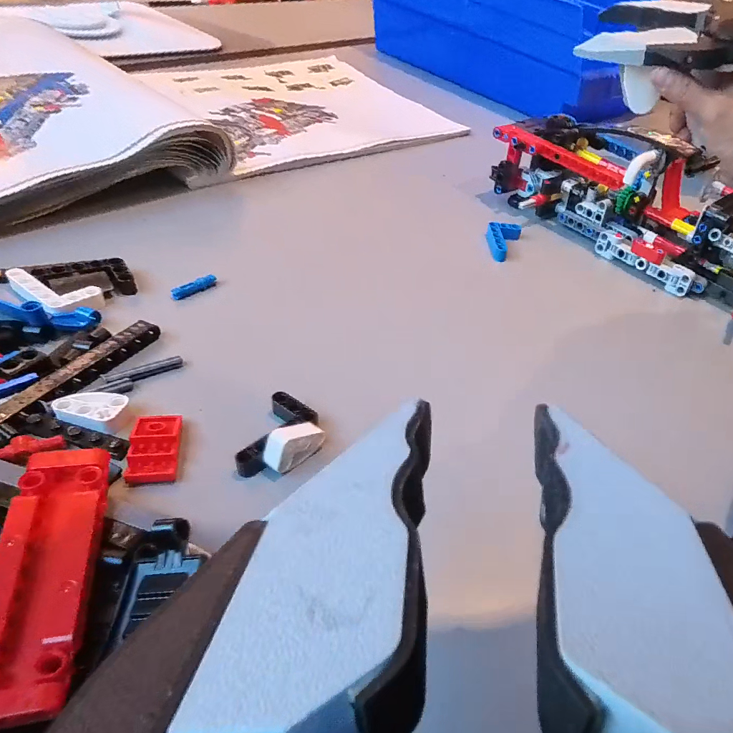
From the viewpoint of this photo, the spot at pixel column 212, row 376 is 28 centimeters away.
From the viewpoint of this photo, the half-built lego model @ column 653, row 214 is 40 centimeters away.
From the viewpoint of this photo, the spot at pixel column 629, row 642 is 6 centimeters away.
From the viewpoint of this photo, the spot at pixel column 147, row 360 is 28 centimeters away.
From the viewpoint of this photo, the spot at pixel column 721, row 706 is 5 centimeters away.
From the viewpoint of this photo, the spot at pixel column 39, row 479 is 21 centimeters away.
